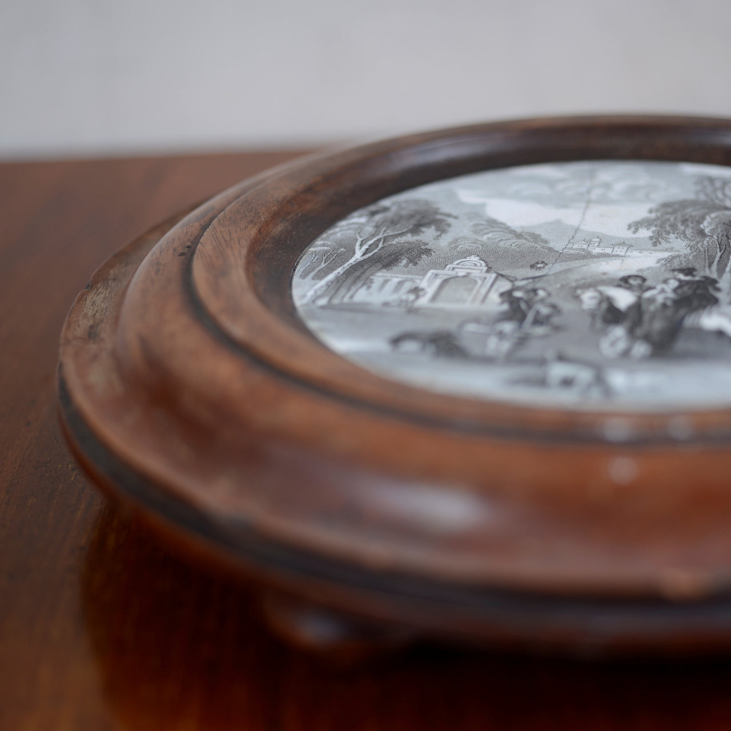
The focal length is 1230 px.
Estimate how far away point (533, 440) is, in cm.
21.7
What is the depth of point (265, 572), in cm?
21.5
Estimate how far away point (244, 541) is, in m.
0.218
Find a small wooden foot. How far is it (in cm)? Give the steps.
Location: (329, 631)
Edges: (262, 612), (400, 649)
Size in pixels = √((400 - 262)² + (649 - 612)²) = 143 px
Actual size ≈ 2.6 cm
Depth = focal length × actual size / size in pixels = 1230 × 2.6 / 143 = 22.4 cm
